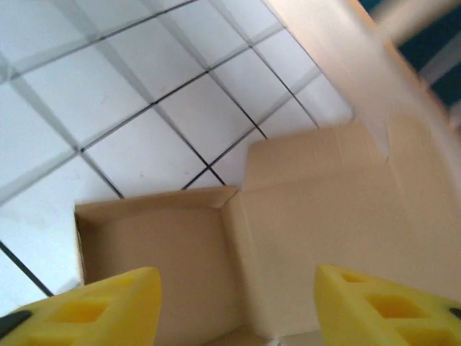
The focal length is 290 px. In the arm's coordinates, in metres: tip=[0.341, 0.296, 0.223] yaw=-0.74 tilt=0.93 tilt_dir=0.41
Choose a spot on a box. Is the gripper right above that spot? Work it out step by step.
Box: at (324, 197)
Where the gripper would land: (128, 283)
Gap right in the picture ~ 0.161 m
Gap up in the picture ~ 0.076 m
Picture right, in the arm's axes = (cos(yaw), sin(yaw)) = (cos(-0.74), sin(-0.74)) = (0.738, -0.674)
Picture up, in the arm's axes = (-sin(yaw), cos(yaw)) = (0.674, 0.738)
Move = gap right * picture right + gap up * picture up = 0.161 * (0.738, -0.674) + 0.076 * (0.674, 0.738) = (0.170, -0.052) m
New position = tip + move = (0.341, 0.296) + (0.170, -0.052) = (0.511, 0.244) m
Length of the move = sqrt(0.170**2 + (-0.052)**2) = 0.178 m
Lined up (within 0.02 m)? 0.178 >= 0.02, so no
